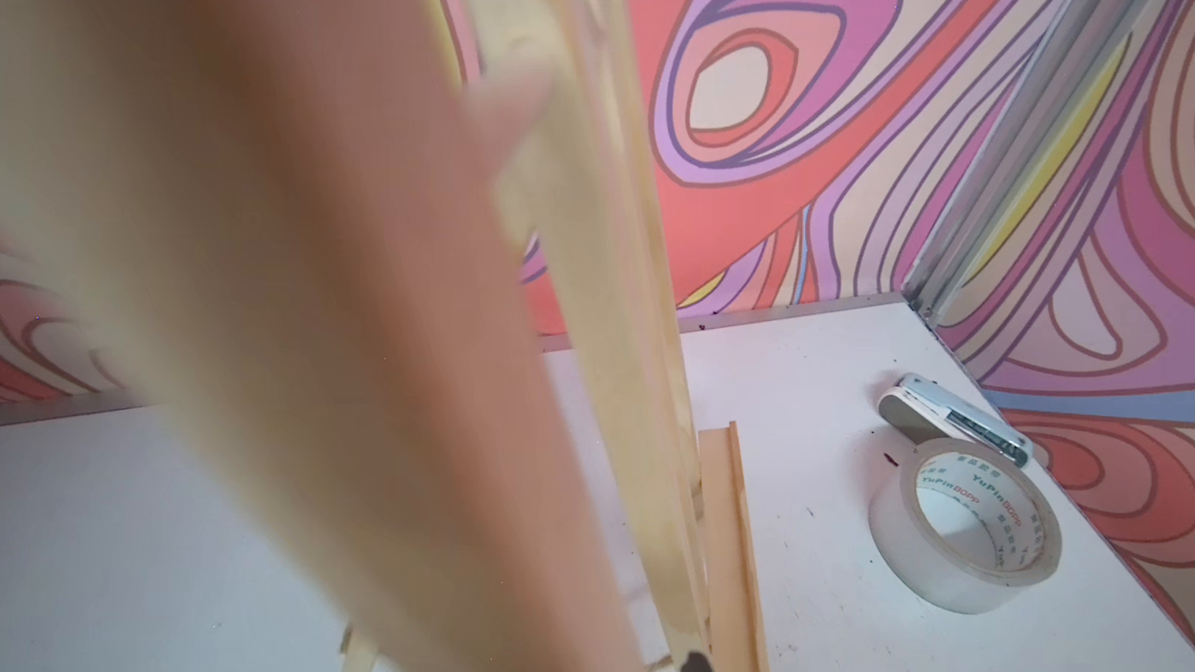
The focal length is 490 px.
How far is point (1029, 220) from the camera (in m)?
0.438
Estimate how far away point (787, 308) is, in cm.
51.2
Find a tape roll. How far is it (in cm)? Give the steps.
Position in the image: (963, 522)
Edge pixels: (894, 572), (1029, 479)
Size in pixels = √((1029 - 894)² + (572 - 479)²) = 164 px
True size ≈ 10.9 cm
Distance = focal length · true size / size in pixels = 490 · 10.9 / 164 = 32.6 cm
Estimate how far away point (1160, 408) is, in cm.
35.9
